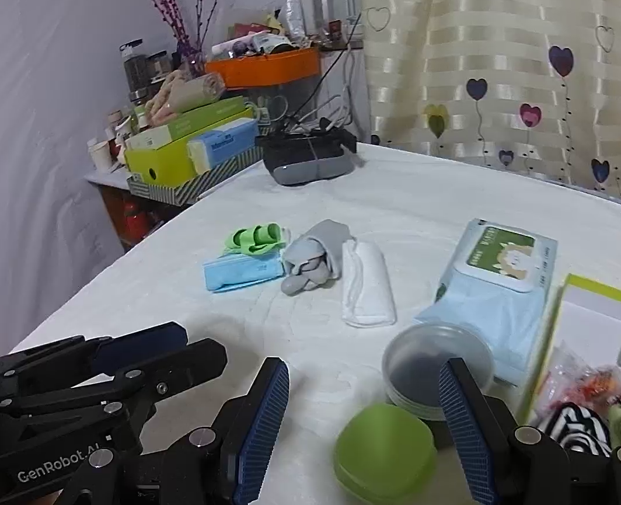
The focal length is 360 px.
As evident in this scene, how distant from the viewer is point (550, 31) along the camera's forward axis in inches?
19.05

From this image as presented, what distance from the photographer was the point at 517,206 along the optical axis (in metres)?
0.430

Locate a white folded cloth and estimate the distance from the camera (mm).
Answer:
(368, 288), 320 mm

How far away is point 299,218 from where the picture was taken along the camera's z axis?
485 mm

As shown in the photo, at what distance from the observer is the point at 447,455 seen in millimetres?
199

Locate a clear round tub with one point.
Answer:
(436, 370)

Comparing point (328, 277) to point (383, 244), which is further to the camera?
point (383, 244)

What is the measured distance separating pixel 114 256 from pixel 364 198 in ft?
3.547

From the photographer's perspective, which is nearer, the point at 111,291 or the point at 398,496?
the point at 398,496

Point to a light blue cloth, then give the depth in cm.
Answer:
(244, 272), 37.5 cm

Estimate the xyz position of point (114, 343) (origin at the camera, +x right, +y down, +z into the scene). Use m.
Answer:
(-0.108, 0.046, 0.170)

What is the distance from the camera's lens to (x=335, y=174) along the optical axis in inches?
22.74

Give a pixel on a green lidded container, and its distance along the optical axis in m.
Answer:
(384, 456), 0.157 m

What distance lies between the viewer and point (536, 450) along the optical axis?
0.060 m

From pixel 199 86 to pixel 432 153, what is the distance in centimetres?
53.9

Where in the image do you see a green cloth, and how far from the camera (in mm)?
(253, 238), 373 mm

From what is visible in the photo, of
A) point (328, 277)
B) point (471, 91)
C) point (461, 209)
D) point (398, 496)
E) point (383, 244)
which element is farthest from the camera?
point (471, 91)

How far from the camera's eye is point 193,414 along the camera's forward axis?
0.260 m

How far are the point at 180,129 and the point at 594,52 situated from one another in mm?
787

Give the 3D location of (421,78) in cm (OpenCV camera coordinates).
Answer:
(21.5, -36.2, 65.4)

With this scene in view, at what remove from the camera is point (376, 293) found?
1.037 feet

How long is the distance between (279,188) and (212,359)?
441 millimetres
